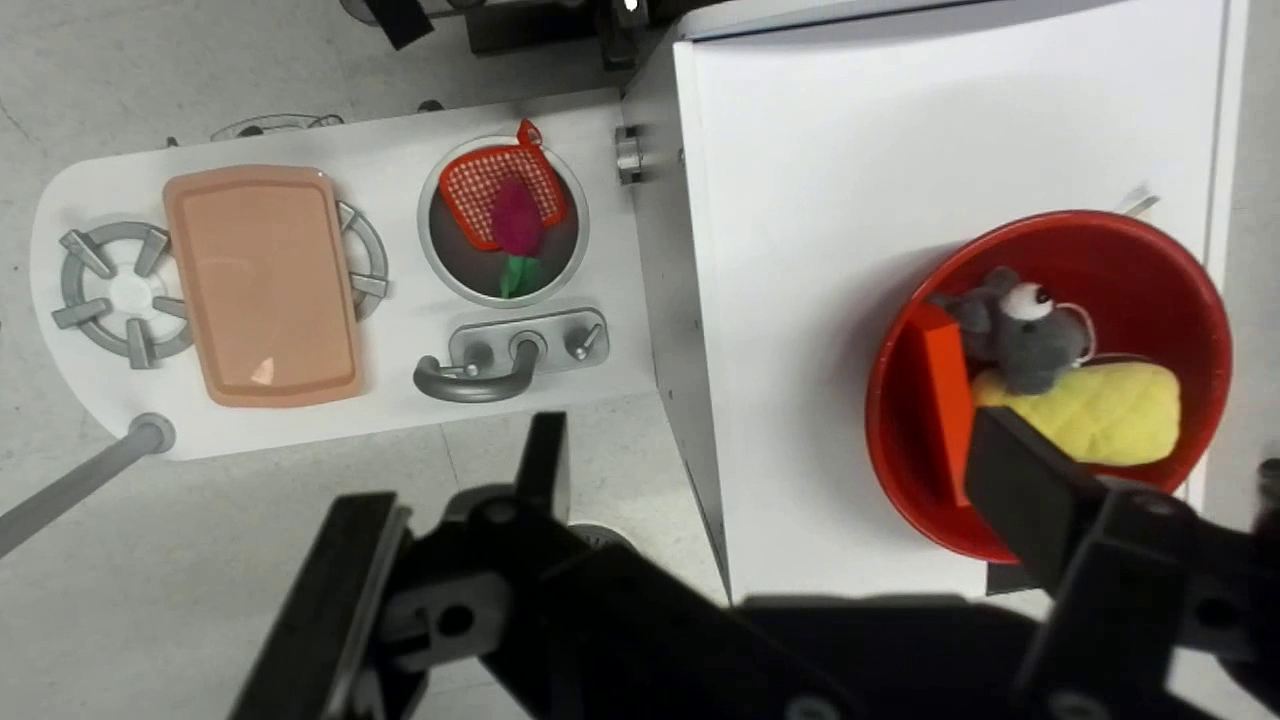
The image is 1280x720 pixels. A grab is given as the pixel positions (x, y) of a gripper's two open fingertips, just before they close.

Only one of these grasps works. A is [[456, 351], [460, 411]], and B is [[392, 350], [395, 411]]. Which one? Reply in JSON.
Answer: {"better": "A", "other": "misses"}

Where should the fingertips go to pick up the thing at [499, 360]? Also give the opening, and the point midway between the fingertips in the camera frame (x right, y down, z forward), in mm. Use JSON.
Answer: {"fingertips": [[493, 347], [495, 420]], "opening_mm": 66, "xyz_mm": [-123, 22, 630]}

